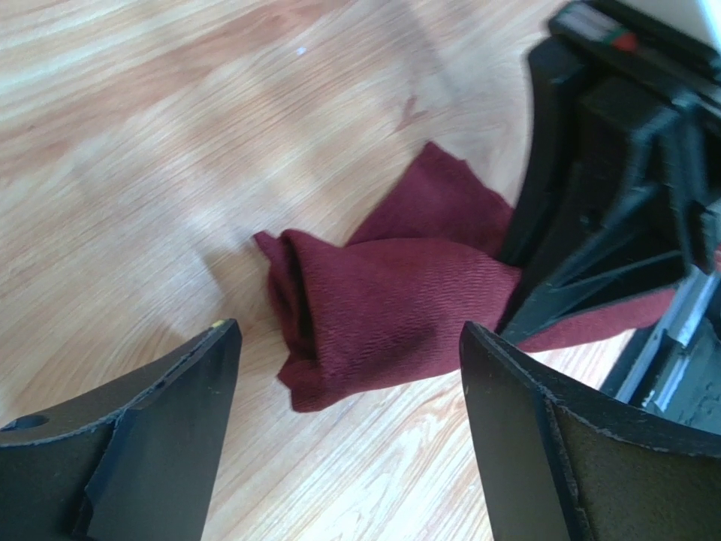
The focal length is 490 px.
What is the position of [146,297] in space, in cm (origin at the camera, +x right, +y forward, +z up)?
(-7.4, 16.6, -0.9)

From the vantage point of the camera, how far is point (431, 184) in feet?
0.782

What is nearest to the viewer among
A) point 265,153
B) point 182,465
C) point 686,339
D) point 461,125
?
point 182,465

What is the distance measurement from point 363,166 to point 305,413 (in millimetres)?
110

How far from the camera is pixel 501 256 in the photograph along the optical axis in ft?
0.684

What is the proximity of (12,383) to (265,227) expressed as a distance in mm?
98

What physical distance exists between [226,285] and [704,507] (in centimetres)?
15.8

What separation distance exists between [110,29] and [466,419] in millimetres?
223

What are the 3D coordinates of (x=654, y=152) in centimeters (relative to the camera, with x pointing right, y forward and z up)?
(8.3, 13.8, 3.3)

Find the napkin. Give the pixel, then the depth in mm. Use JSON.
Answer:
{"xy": [393, 304], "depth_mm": 175}

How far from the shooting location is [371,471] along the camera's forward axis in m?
0.208

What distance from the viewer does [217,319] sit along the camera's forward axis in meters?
0.179

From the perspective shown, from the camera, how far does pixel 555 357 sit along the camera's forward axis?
0.921 feet

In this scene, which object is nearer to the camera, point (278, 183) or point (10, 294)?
point (10, 294)

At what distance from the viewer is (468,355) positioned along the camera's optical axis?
0.454 ft

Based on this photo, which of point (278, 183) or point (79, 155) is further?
point (278, 183)

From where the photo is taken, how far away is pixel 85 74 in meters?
0.163

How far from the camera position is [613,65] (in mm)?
139
